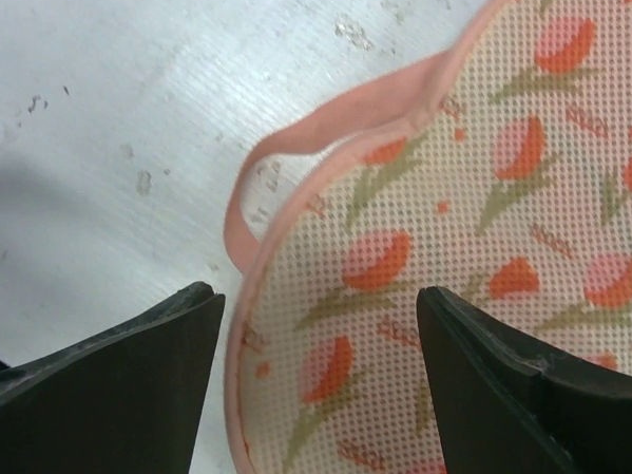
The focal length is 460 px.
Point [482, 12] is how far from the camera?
roughly 18.3 cm
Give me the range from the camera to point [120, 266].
roughly 21.9 cm
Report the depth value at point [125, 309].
roughly 22.0 cm
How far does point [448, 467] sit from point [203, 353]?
roughly 7.2 cm
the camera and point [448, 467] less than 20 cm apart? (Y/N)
Y
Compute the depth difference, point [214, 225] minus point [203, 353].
roughly 9.1 cm
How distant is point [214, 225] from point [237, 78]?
roughly 7.1 cm
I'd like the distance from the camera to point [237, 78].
roughly 21.8 cm
